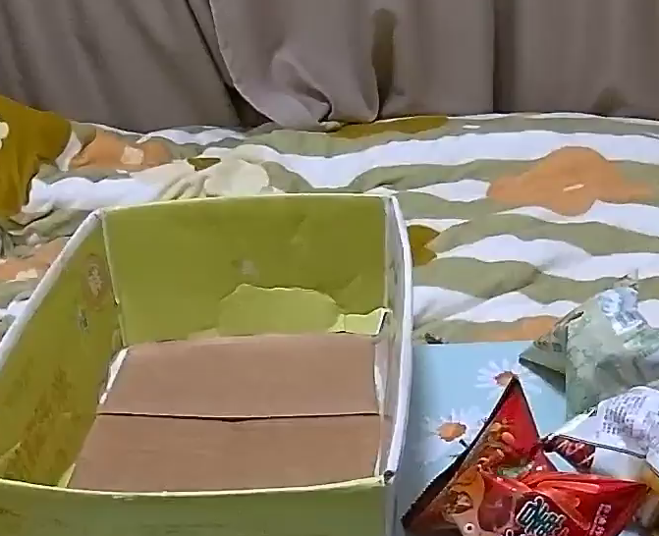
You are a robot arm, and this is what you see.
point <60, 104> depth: 1.68 m
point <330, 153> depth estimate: 1.40 m
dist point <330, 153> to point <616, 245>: 0.57 m
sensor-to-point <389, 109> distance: 1.63 m
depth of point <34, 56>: 1.60 m
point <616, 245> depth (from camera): 1.07 m
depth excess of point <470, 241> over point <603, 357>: 0.58 m
